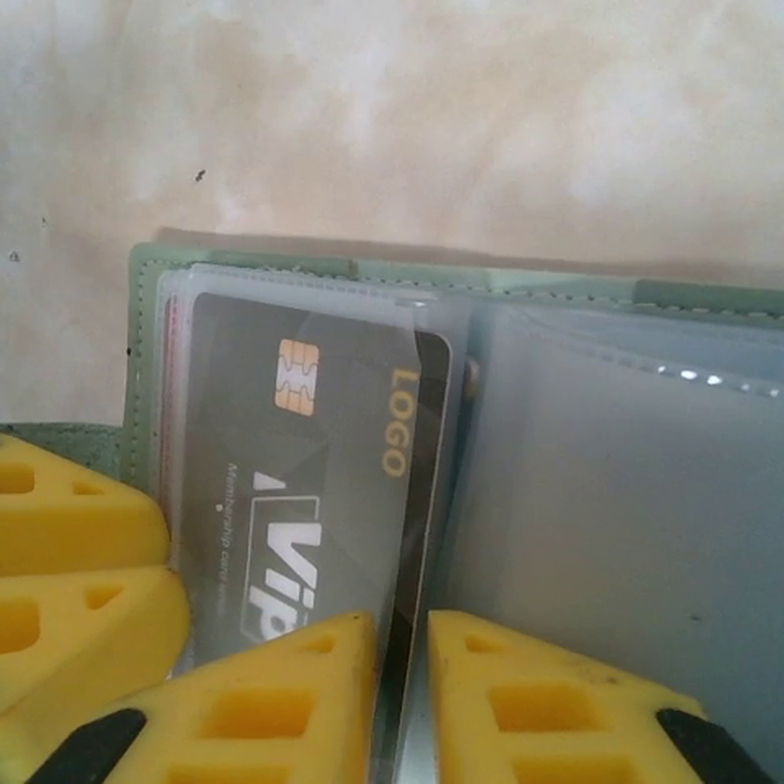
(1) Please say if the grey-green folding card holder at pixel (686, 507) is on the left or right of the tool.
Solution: right
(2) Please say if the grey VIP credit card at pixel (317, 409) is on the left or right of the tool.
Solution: left
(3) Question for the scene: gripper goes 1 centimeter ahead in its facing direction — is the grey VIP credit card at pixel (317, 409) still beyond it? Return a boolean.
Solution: true
